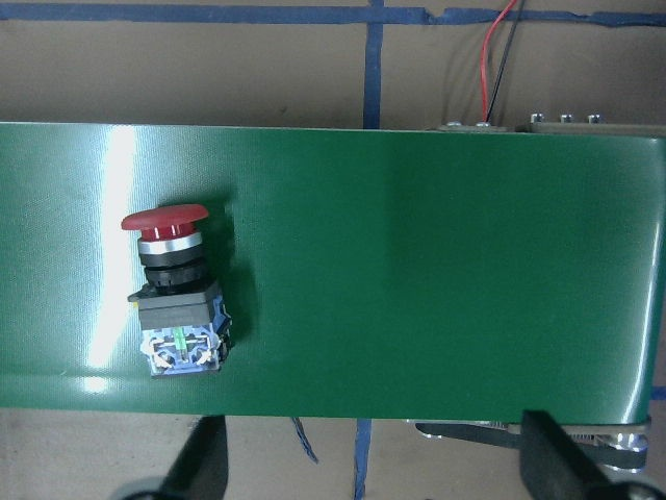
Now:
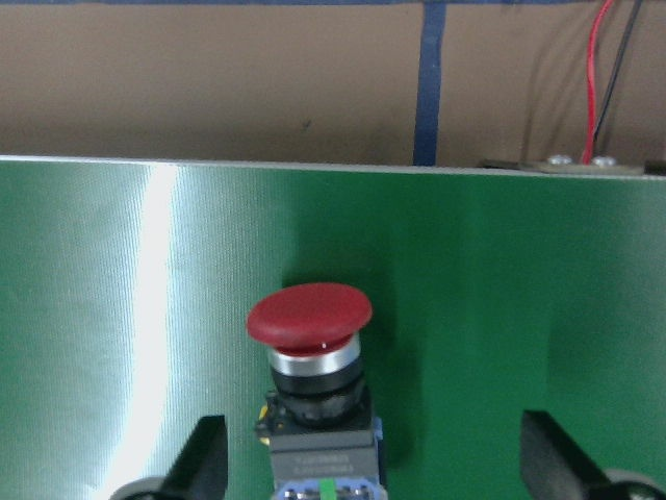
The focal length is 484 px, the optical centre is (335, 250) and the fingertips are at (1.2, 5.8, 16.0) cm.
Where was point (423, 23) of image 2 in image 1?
[367, 37]
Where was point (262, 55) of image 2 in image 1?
[249, 59]
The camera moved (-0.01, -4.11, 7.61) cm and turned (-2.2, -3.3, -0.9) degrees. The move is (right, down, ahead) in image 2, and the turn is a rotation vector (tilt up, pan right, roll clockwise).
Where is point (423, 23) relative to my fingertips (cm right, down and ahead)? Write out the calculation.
Match in image 1: (367, 37)
Lens distortion: small
Without the rotation = (367, 37) rotated by (2.2, 3.3, 0.9) degrees = (400, 14)
Parallax in x = 400 - 423 = -23 px
Pixels from centre = 400 - 335 = 65 px
Depth = (focal length × move right - pixels from centre × move ahead) / parallax = (484 × (-0.01) - 65 × 7.61) / (-23) = (-4.84 - 494.65) / (-23) = -499.49 / (-23) = 21.7 cm
Right of the camera = (x - centre x) × depth / focal length = (423 - 335) × 21.7 / 484 = 3.9 cm
Down from the camera = (y - centre y) × depth / focal length = (23 - 250) × 21.7 / 484 = -10.2 cm
From the fingertips = (right, down, depth) - fingertips = (3.9, -10.2, 21.7) - (1.2, 5.8, 16.0) = (2.7, -16.0, 5.7) cm
Would closing now pinch that exact spot? no
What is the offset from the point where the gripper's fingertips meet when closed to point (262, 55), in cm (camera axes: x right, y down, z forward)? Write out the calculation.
Match in image 1: (249, 59)
Lens distortion: small
Without the rotation = (249, 59) rotated by (2.2, 3.3, 0.9) degrees = (280, 38)
Parallax in x = 280 - 262 = 18 px
Pixels from centre = 280 - 335 = -55 px
Depth = (focal length × move right - pixels from centre × move ahead) / parallax = (484 × (-0.01) - (-55) × 7.61) / 18 = (-4.84 - (-418.55)) / 18 = 413.71 / 18 = 23.0 cm
Right of the camera = (x - centre x) × depth / focal length = (262 - 335) × 23.0 / 484 = -3.5 cm
Down from the camera = (y - centre y) × depth / focal length = (55 - 250) × 23.0 / 484 = -9.3 cm
From the fingertips = (right, down, depth) - fingertips = (-3.5, -9.3, 23.0) - (1.2, 5.8, 16.0) = (-4.7, -15.1, 7.0) cm
Would closing now pinch that exact spot? no
